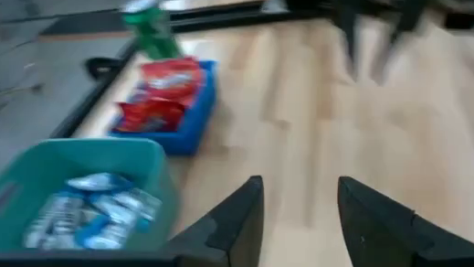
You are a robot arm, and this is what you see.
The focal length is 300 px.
fingertip-nearest of the teal bin at x=59, y=160, the blue bin at x=179, y=143 = blue bin
